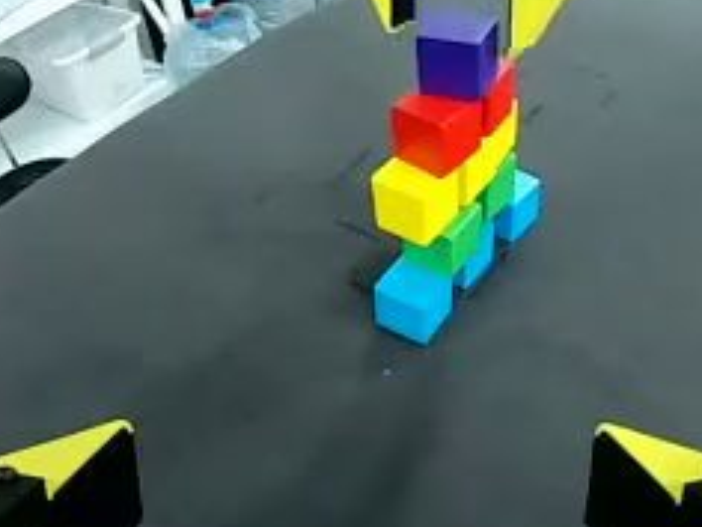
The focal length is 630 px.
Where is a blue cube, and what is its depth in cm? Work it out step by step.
Pixel: (409, 296)
Endpoints: (375, 285), (446, 316)
Size in pixels = √((446 - 375)² + (316 - 285)²) = 77 px
Physical size ≈ 4.0 cm
Depth = focal length × physical size / size in pixels = 630 × 4.0 / 77 = 32.7 cm
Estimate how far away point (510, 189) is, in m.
0.35
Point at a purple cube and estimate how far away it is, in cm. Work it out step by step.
Pixel: (456, 40)
Endpoints: (458, 13), (458, 99)
Size in pixels = 99 - 13 = 86 px
Physical size ≈ 4.0 cm
Depth = focal length × physical size / size in pixels = 630 × 4.0 / 86 = 29.3 cm
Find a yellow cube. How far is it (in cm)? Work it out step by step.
Pixel: (414, 203)
Endpoints: (372, 193), (456, 214)
Size in pixels = √((456 - 372)² + (214 - 193)²) = 87 px
Physical size ≈ 4.1 cm
Depth = focal length × physical size / size in pixels = 630 × 4.1 / 87 = 29.7 cm
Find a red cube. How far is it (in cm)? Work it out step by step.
Pixel: (435, 129)
Endpoints: (394, 133), (480, 133)
Size in pixels = 480 - 394 = 86 px
Physical size ≈ 4.1 cm
Depth = focal length × physical size / size in pixels = 630 × 4.1 / 86 = 30.0 cm
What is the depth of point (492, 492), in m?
0.26
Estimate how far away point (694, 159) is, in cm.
41.9
